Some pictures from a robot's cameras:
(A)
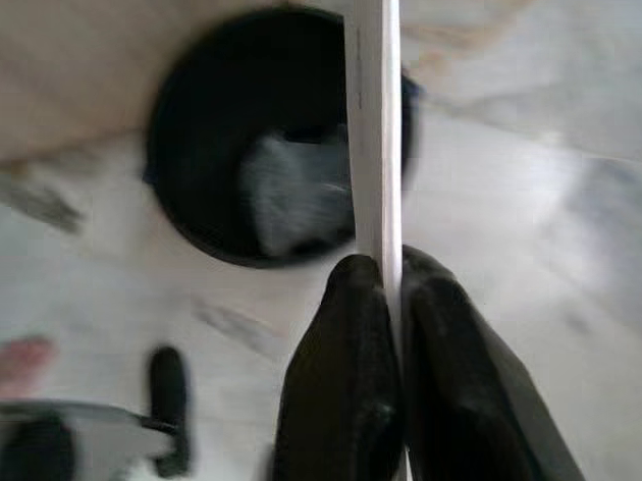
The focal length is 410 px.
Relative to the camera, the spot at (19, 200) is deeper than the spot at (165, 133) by 337 mm.
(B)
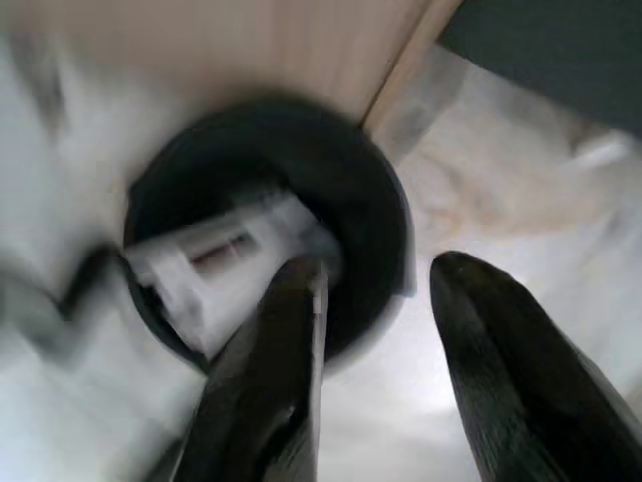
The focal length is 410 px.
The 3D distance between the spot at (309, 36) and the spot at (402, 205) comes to 199 mm.
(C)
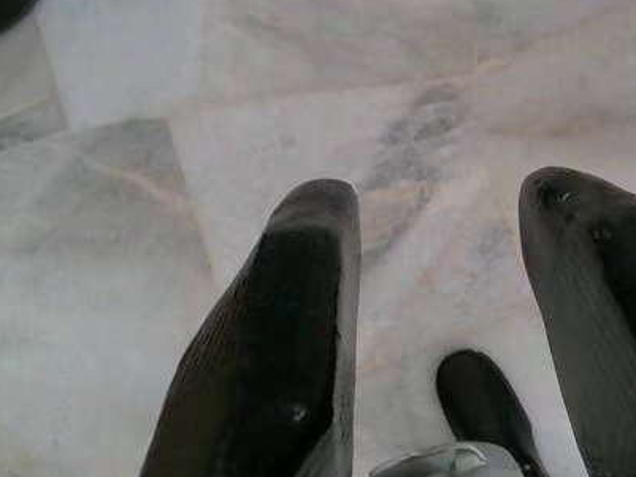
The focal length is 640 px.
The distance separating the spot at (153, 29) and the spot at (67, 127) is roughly 168 mm.
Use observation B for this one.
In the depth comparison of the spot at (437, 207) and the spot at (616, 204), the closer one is the spot at (437, 207).
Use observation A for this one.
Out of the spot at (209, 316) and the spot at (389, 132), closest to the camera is the spot at (389, 132).
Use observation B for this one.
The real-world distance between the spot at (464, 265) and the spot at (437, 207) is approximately 674 mm.
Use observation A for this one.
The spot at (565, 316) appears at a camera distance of 673 mm.
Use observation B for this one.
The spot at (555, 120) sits 818 mm from the camera.
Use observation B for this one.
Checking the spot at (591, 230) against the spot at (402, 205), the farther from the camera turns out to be the spot at (591, 230).
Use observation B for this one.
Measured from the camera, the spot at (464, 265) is 86 mm away.
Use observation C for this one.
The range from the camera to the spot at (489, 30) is 711 mm.
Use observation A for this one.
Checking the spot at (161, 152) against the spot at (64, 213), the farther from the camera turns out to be the spot at (64, 213).
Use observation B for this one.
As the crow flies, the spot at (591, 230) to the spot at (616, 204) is 81 mm.
